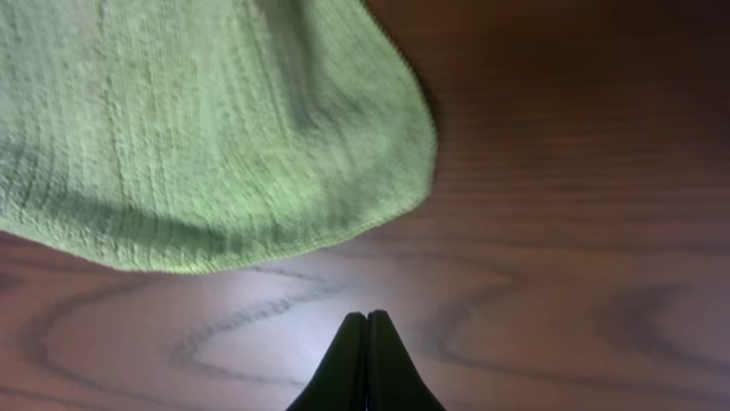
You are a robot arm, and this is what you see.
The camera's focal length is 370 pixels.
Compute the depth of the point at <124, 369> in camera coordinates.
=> The range from the camera to the point at <124, 369> is 21.2 centimetres.
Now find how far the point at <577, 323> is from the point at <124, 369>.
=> As the crow flies, the point at <124, 369> to the point at <577, 323> is 24.8 centimetres.
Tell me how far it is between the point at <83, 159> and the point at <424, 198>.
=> A string stretched from the point at <83, 159> to the point at <424, 198> would measure 17.7 centimetres.
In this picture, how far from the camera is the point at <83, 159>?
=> The point at <83, 159> sits 19.1 centimetres from the camera.
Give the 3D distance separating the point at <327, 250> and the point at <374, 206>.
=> distance from the point at <327, 250> to the point at <374, 206> is roughly 3.3 centimetres
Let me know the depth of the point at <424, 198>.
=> The z-distance from the camera to the point at <424, 198> is 18.0 centimetres.
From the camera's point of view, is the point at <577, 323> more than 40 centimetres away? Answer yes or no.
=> no
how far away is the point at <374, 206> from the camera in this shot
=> The distance between the camera and the point at <374, 206> comes out to 18.3 centimetres.
